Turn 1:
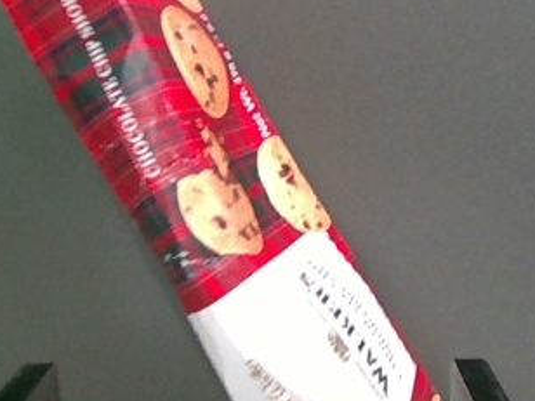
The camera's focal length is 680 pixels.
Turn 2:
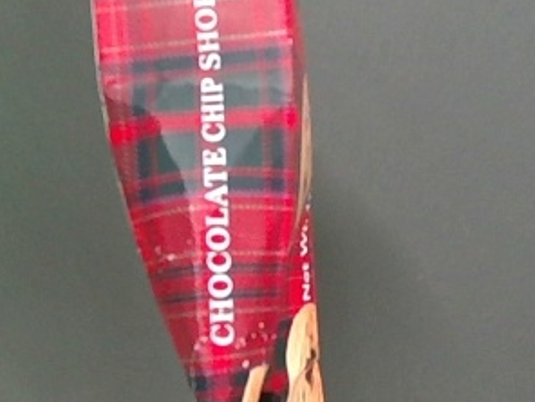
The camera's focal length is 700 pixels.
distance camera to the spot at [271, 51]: 0.12 m
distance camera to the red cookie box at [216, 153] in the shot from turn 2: 0.12 m
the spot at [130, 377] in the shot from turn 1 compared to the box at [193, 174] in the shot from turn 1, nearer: the box at [193, 174] in the shot from turn 1
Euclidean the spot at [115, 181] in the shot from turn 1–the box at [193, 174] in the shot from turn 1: 0.03 m
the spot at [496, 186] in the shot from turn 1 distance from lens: 0.28 m
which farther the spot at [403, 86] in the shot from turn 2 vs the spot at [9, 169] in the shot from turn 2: the spot at [9, 169] in the shot from turn 2
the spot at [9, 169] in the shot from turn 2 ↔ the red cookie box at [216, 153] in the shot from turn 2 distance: 0.29 m
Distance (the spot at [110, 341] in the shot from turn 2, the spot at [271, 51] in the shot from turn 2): 0.28 m
